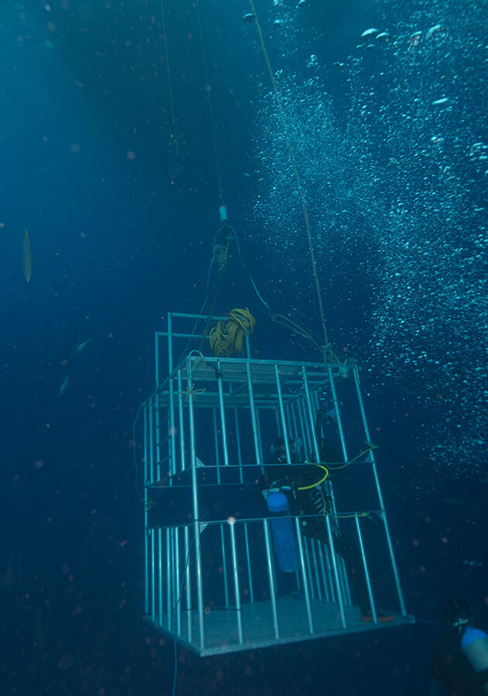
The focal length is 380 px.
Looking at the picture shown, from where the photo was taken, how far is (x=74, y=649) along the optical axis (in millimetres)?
5426

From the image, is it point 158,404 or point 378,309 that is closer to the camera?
point 158,404

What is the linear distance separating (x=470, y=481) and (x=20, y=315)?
765cm

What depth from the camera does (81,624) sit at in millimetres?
5570

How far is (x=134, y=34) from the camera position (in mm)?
9086

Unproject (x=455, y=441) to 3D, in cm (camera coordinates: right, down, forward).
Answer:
(322, 142, 585)

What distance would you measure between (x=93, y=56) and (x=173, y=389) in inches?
331

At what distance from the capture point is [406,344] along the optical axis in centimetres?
686

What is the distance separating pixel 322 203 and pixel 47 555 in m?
8.80

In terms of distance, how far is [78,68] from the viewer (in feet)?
28.7

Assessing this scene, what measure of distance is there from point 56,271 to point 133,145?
12.6 ft

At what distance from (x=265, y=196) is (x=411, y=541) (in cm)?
805

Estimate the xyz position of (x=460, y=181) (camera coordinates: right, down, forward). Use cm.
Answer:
(390, -300, 691)

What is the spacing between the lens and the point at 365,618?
441 centimetres

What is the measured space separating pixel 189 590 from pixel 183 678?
2.79 meters

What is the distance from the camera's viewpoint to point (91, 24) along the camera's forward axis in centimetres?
890

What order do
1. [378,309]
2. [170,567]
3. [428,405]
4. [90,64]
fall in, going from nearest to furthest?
1. [170,567]
2. [428,405]
3. [378,309]
4. [90,64]

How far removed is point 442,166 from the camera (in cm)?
722

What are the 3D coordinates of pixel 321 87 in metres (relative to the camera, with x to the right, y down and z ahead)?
(1.90, -6.38, 9.41)

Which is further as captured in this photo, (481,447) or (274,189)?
(274,189)

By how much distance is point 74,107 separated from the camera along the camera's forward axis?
8.54 meters

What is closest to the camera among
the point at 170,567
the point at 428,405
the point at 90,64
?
the point at 170,567

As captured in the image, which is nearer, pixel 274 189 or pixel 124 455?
pixel 124 455
